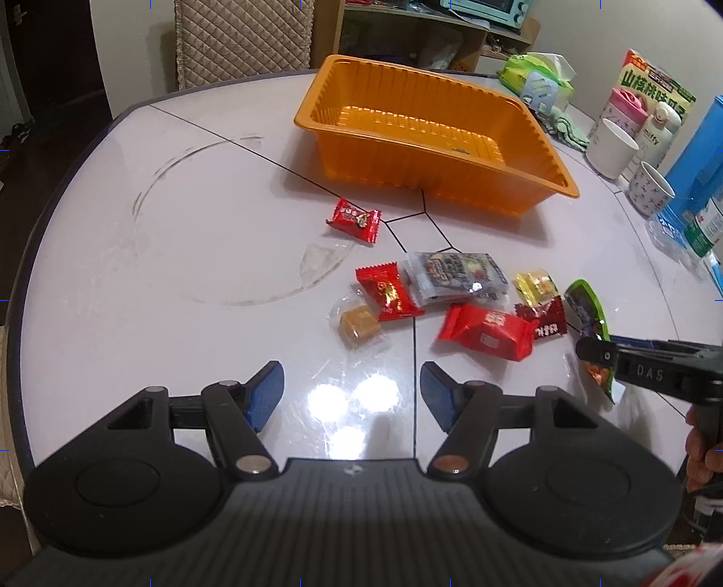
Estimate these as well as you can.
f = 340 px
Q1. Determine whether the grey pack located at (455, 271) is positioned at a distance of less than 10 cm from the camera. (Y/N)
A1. N

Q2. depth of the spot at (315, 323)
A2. The camera sees the spot at (315, 323) at a depth of 23.2 cm.

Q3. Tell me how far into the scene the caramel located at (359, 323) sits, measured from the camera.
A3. The camera sees the caramel located at (359, 323) at a depth of 21.9 cm.

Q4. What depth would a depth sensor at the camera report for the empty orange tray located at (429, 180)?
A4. The depth of the empty orange tray located at (429, 180) is 30.5 cm.

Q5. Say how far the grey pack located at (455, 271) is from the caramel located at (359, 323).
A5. The grey pack located at (455, 271) and the caramel located at (359, 323) are 8.3 cm apart.

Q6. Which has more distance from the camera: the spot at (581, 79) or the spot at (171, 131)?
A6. Measured from the camera, the farther of the spot at (171, 131) and the spot at (581, 79) is the spot at (581, 79).

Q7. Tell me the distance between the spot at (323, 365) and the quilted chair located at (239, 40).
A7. The spot at (323, 365) and the quilted chair located at (239, 40) are 103.8 cm apart.

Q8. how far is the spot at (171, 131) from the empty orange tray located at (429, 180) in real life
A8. The empty orange tray located at (429, 180) and the spot at (171, 131) sit about 30.9 cm from each other.

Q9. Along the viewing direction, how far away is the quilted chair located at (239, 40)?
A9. The depth of the quilted chair located at (239, 40) is 78.7 cm.

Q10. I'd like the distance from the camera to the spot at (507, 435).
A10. The spot at (507, 435) is at a depth of 20.0 cm.

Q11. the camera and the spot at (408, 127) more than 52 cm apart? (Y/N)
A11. N

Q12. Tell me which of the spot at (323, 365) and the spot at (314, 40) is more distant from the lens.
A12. Given the spot at (323, 365) and the spot at (314, 40), the farther one from the lens is the spot at (314, 40).

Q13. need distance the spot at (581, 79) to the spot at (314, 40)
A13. From the spot at (581, 79) to the spot at (314, 40) it is 103.1 cm.

